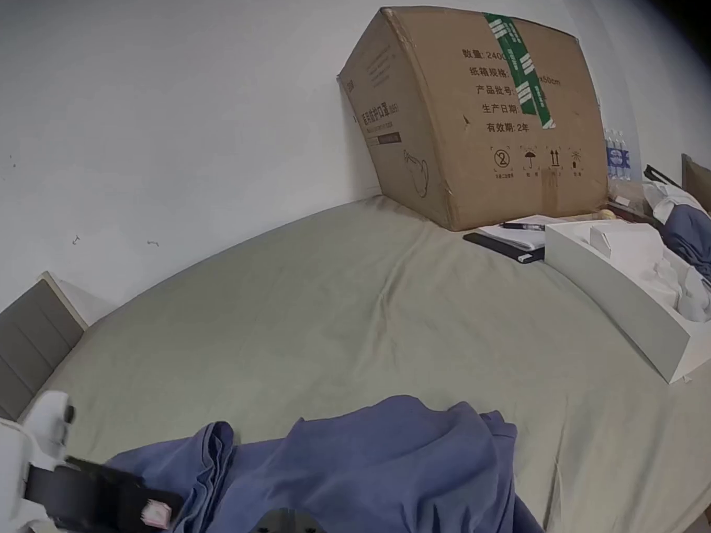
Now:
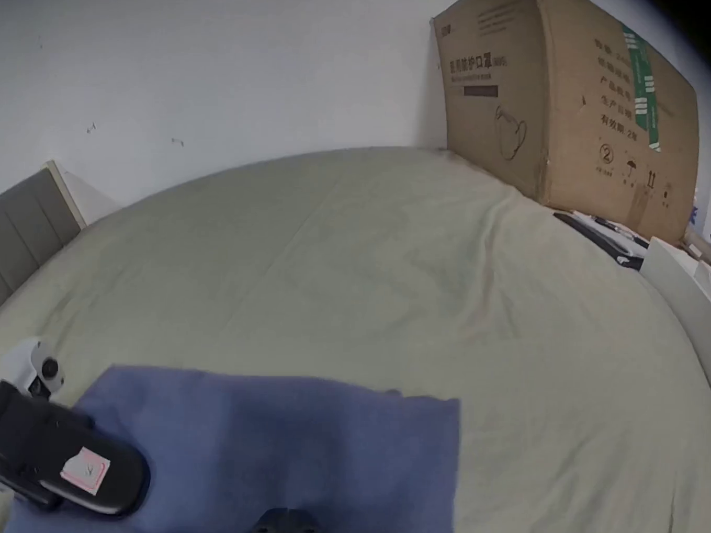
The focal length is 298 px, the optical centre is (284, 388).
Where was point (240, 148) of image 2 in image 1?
[207, 239]
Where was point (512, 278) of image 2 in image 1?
[402, 323]
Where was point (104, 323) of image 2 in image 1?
[130, 417]
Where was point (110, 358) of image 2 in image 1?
[140, 441]
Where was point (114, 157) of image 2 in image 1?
[101, 263]
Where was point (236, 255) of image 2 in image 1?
[213, 353]
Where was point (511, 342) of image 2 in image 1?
[391, 377]
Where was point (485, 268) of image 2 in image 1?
[382, 322]
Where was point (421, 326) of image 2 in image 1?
[327, 384]
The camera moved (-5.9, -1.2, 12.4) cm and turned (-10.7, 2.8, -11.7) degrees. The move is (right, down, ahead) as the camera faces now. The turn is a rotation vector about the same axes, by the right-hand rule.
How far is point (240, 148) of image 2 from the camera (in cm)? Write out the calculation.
Match in image 1: (207, 239)
Lens distortion: too large to triangulate
Depth ≈ 80.4 cm
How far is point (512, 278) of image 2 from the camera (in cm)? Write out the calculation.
Match in image 1: (402, 323)
Lens distortion: too large to triangulate
Depth ≈ 20.9 cm
